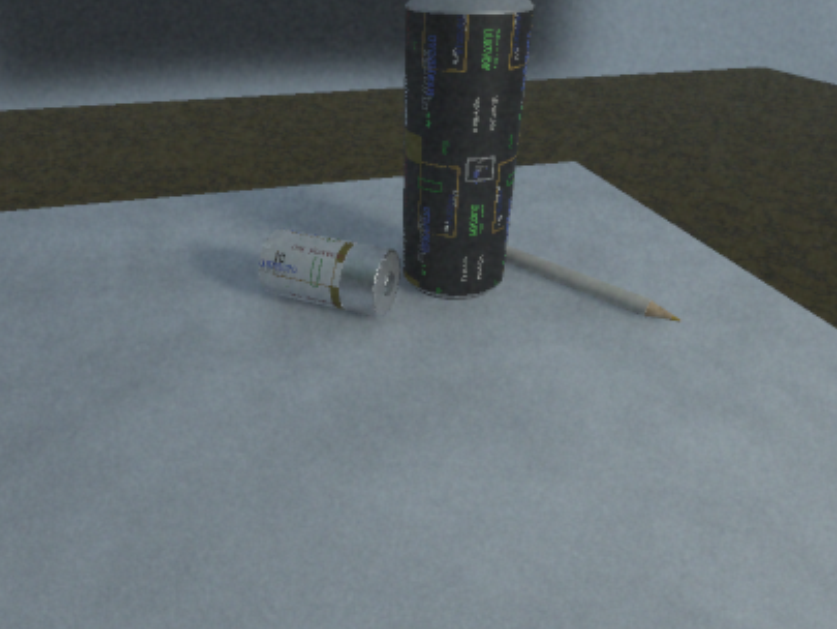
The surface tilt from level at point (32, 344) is 0 deg.
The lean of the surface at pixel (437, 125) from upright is 0 deg.
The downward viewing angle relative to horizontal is 32 deg.
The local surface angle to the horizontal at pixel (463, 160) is 90 deg.
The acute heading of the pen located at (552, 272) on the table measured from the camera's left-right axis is 43 deg.
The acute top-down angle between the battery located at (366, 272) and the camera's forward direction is 70 deg.
